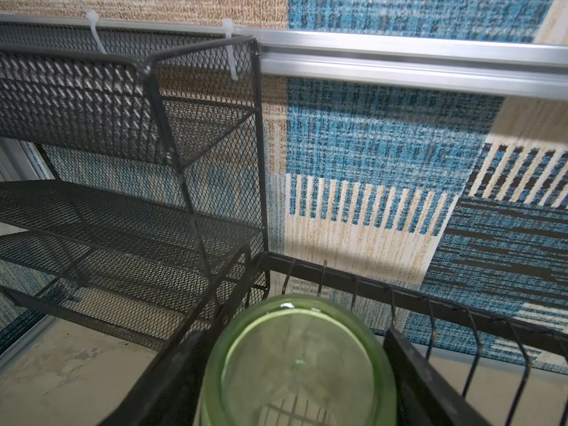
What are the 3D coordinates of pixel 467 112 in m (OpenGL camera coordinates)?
(0.185, 0.095, -0.232)

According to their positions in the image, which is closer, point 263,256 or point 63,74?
point 63,74

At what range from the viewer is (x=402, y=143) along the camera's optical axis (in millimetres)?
262

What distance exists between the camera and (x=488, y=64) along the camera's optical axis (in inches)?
6.27

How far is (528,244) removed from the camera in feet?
0.941

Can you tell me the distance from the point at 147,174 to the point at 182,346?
343 mm

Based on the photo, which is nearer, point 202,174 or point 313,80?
point 313,80

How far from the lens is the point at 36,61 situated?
0.113 meters

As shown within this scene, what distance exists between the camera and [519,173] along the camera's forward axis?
25.0cm

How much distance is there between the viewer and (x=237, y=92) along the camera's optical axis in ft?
0.705

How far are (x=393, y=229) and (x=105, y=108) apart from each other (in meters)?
0.318

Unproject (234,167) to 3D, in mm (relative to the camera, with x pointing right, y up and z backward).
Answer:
(-66, 58, -329)

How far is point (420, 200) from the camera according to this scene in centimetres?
29.2

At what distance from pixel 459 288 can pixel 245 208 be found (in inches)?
13.22

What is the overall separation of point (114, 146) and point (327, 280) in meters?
0.157

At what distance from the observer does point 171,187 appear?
0.369 metres

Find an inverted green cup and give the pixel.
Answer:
[298,372]

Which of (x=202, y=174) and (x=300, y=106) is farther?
(x=202, y=174)
